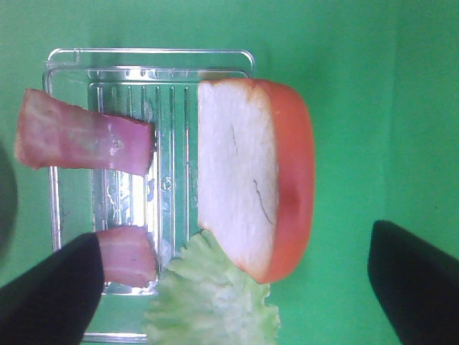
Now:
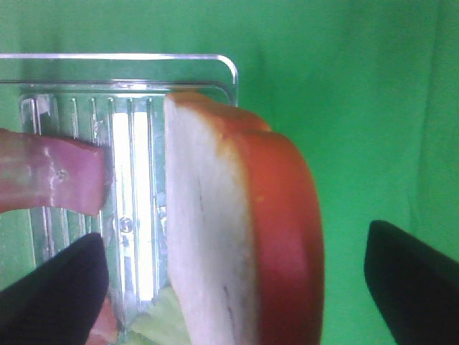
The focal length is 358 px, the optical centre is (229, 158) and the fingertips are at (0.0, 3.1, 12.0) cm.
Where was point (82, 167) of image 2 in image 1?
[134, 138]
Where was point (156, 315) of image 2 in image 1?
[188, 256]
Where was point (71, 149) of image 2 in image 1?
[127, 124]
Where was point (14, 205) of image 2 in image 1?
[83, 165]
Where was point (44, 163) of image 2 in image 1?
[105, 135]
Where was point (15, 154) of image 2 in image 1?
[85, 127]
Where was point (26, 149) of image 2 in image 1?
[93, 123]
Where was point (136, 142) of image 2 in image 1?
[175, 120]
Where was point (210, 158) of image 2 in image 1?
[242, 106]
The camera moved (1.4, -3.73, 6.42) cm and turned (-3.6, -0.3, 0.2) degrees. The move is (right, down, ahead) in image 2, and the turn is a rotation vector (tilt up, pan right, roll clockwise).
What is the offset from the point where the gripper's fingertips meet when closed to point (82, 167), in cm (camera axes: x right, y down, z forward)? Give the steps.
Same point in image 1: (134, 138)
Lens distortion: small
Without the rotation = (134, 138) rotated by (3.6, 0.3, -0.2) degrees = (135, 116)
Parallax in x = 135 − 82 = 53 px
Pixels from centre = 135 − 229 = -94 px
Depth = (focal length × move right − pixels from centre × move ahead) ÷ parallax = (358 × 1.4 − (-94) × 6.42) ÷ 53 = (501.2 − (-603.48)) ÷ 53 = 1104.68 ÷ 53 = 20.8 cm
Right of the camera = (x − centre x) × depth ÷ focal length = (82 − 229) × 20.8 ÷ 358 = -8.5 cm
Down from the camera = (y − centre y) × depth ÷ focal length = (167 − 158) × 20.8 ÷ 358 = 0.5 cm
From the fingertips = (right, down, depth) − fingertips = (-8.5, 0.5, 20.8) − (0.0, 3.1, 12.0) = (-8.5, -2.6, 8.8) cm
Between the fingers? no
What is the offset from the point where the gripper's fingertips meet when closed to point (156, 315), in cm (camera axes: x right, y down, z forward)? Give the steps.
Same point in image 1: (188, 256)
Lens distortion: small
Without the rotation = (188, 256) rotated by (3.6, 0.3, -0.2) degrees = (191, 232)
Parallax in y = 232 − 315 = -83 px
Pixels from centre = 232 − 158 = 74 px
Depth = (focal length × move down − pixels from centre × move ahead) ÷ parallax = (358 × (-3.73) − 74 × 6.42) ÷ (-83) = (-1335.34 − 475.08) ÷ (-83) = -1810.42 ÷ (-83) = 21.8 cm
Right of the camera = (x − centre x) × depth ÷ focal length = (156 − 229) × 21.8 ÷ 358 = -4.4 cm
Down from the camera = (y − centre y) × depth ÷ focal length = (315 − 158) × 21.8 ÷ 358 = 9.6 cm
From the fingertips = (right, down, depth) − fingertips = (-4.4, 9.6, 21.8) − (0.0, 3.1, 12.0) = (-4.4, 6.5, 9.8) cm
Between the fingers? no
